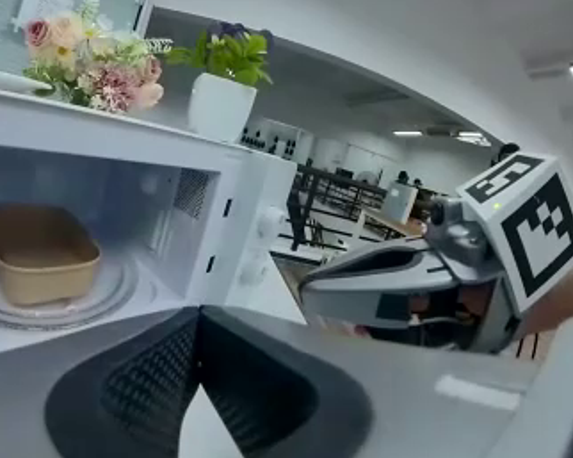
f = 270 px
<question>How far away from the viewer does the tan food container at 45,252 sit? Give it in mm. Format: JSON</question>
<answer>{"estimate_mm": 258}</answer>
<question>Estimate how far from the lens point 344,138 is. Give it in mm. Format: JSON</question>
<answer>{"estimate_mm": 4151}</answer>
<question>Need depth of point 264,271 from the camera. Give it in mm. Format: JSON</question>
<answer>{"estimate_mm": 380}</answer>
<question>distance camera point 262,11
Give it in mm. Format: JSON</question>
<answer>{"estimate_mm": 2051}</answer>
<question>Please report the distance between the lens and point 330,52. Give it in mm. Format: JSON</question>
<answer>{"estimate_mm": 2382}</answer>
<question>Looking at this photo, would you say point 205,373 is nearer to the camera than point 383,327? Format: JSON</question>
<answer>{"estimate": true}</answer>
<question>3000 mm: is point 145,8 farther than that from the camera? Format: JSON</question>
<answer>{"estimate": false}</answer>
